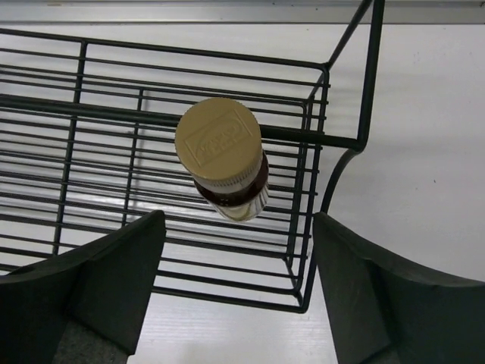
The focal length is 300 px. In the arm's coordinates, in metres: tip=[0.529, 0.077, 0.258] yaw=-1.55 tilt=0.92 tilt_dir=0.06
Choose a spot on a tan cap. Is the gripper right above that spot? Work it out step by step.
Tan cap: pixel (219, 143)
Spot straight below the gripper: (239, 216)
Offset right in the image ≈ 0.000 m
Offset up in the image ≈ 0.028 m
Image right, in the arm's axes = (cos(yaw), sin(yaw)) = (cos(-1.55), sin(-1.55)) = (0.021, -1.000)
Image up, in the arm's axes = (-sin(yaw), cos(yaw)) = (1.000, 0.021)
Move = offset right × image right + offset up × image up = 0.000 × (0.021, -1.000) + 0.028 × (1.000, 0.021) = (0.028, 0.001) m
Target = tip + move = (0.529, 0.077) + (0.028, 0.001) = (0.557, 0.078) m
Length of the move = √(0.028² + 0.001²) = 0.028 m
Lined up (within 0.02 m)? 0.028 ≥ 0.02, so no
